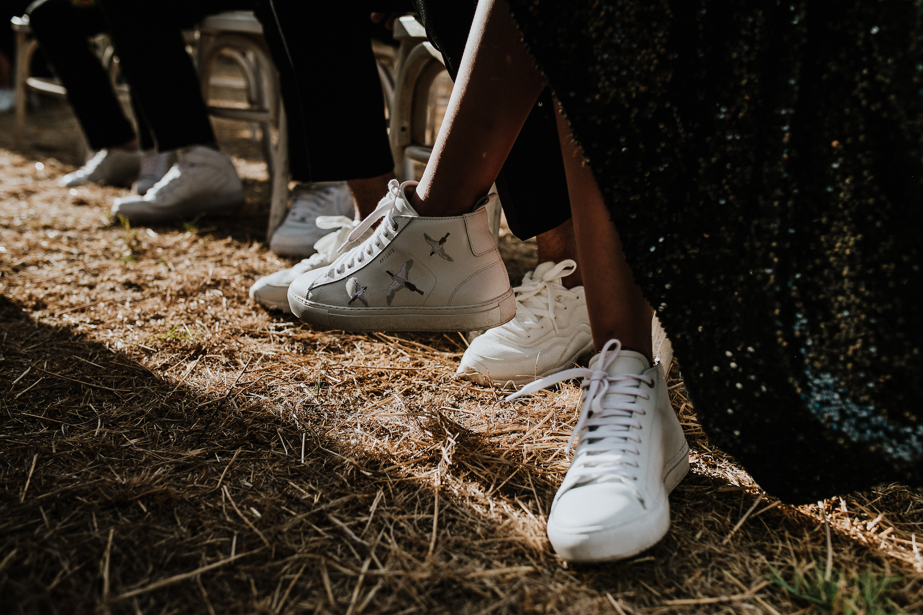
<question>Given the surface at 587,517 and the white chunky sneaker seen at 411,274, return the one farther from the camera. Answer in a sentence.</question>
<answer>It would be the white chunky sneaker seen at 411,274.</answer>
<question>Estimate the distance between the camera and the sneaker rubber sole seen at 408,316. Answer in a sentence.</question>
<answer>It's 88.0 centimetres away.</answer>
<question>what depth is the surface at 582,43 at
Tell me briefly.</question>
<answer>65.8 centimetres or so.</answer>
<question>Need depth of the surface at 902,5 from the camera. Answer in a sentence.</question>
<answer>That's 57.0 centimetres.</answer>
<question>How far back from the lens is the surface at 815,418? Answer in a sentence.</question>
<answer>I'd estimate 65.1 centimetres.</answer>
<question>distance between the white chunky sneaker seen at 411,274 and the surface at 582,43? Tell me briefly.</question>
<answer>approx 33.3 centimetres</answer>
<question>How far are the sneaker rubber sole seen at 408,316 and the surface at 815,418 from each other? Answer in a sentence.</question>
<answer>That's roughly 45.7 centimetres.</answer>
